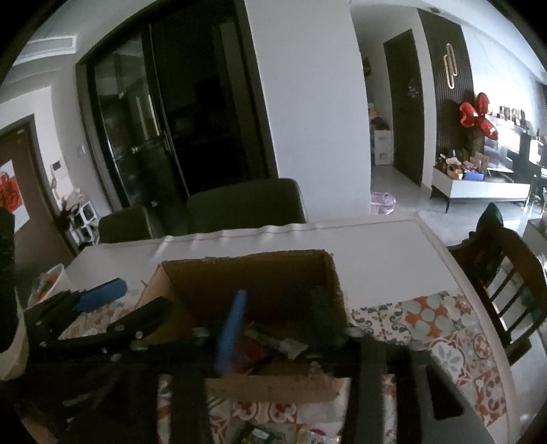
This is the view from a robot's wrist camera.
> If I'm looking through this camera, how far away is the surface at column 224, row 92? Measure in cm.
Approximately 115.0 cm
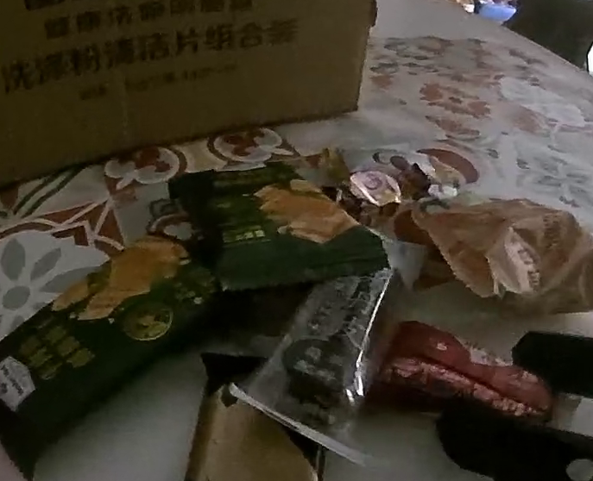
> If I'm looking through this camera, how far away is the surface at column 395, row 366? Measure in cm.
Approximately 13.8 cm
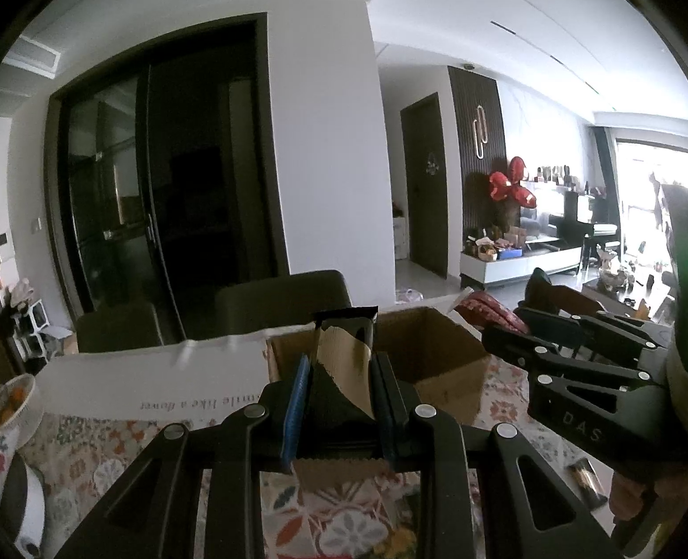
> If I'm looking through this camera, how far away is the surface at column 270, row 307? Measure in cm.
Approximately 69.7 cm
